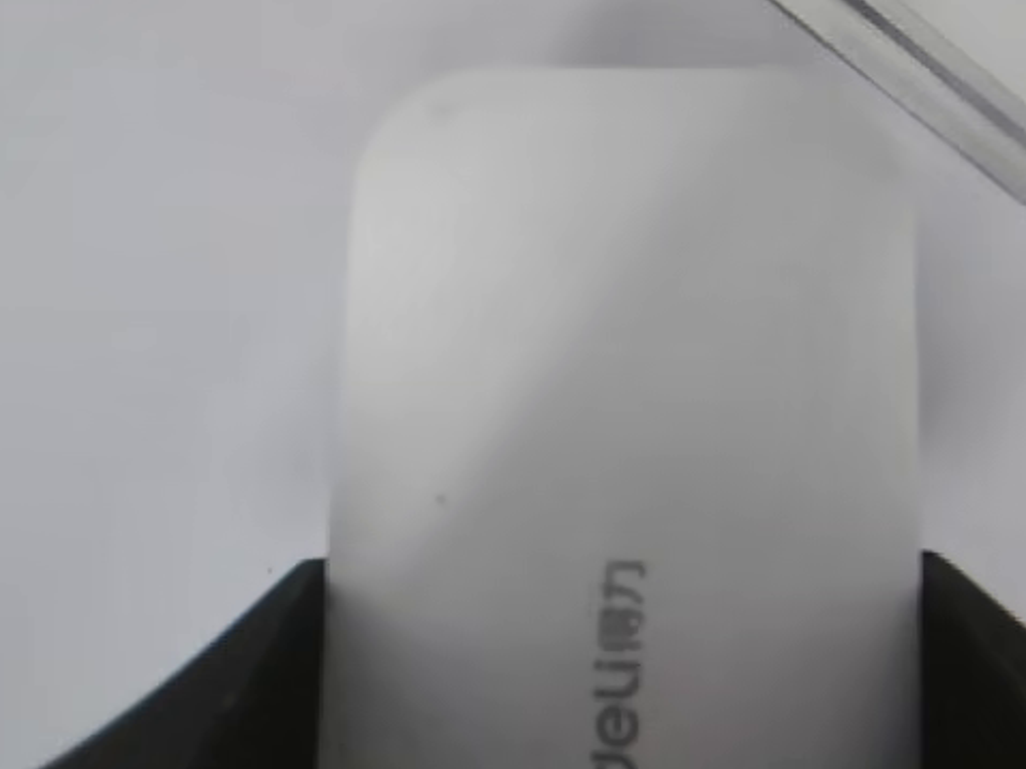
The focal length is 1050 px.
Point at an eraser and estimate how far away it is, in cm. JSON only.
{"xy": [622, 360], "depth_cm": 10.5}
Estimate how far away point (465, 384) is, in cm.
10.5
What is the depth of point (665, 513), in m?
0.10
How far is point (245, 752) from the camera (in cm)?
8.5
